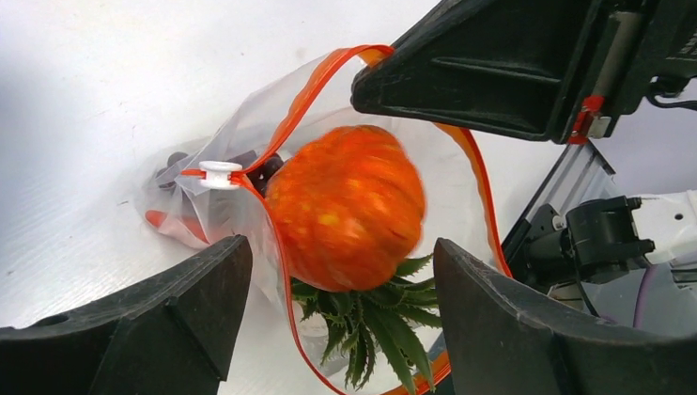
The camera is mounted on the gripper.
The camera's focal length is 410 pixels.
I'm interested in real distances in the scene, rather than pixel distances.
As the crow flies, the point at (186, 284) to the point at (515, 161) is 59.6 cm.
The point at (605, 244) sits 42.3 cm from the camera.
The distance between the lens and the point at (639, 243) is 40.3 cm.
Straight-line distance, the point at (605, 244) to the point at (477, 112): 34.7 cm.
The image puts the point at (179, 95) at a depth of 40.7 cm.
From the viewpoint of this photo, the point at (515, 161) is 61.2 cm away.
